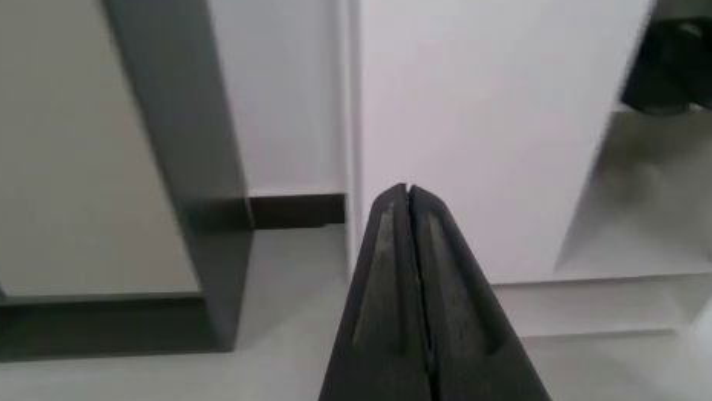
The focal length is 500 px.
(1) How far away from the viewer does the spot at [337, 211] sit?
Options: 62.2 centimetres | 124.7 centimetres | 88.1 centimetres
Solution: 88.1 centimetres
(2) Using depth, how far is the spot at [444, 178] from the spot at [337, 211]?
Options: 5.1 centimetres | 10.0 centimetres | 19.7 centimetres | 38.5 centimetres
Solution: 38.5 centimetres
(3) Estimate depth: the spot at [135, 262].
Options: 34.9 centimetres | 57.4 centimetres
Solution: 57.4 centimetres
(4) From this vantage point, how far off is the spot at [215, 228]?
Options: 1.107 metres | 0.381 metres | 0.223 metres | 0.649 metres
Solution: 0.649 metres
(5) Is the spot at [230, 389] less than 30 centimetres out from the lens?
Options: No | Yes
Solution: No
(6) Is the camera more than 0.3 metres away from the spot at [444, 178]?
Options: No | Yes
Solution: Yes
